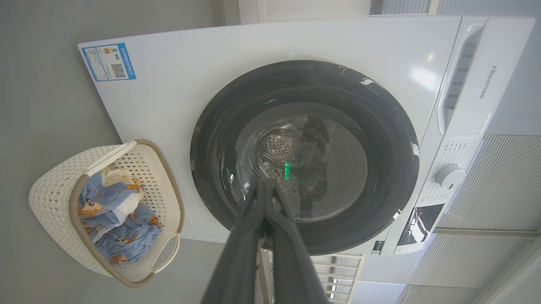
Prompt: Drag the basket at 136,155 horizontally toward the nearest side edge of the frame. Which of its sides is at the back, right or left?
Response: right

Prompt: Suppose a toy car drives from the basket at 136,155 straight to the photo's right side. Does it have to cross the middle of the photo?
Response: yes

